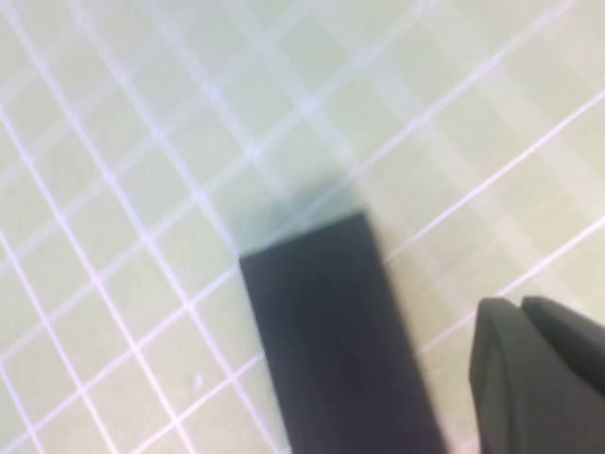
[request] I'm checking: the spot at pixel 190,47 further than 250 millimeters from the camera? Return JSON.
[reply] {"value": true}
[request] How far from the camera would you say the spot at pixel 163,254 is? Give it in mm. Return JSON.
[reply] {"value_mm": 365}
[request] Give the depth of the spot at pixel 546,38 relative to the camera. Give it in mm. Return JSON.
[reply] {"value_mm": 321}
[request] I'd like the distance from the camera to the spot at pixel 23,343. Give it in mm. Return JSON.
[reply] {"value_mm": 377}
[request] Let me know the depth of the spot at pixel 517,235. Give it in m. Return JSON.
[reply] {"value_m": 0.312}
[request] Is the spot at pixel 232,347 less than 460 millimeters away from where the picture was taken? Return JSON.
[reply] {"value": true}
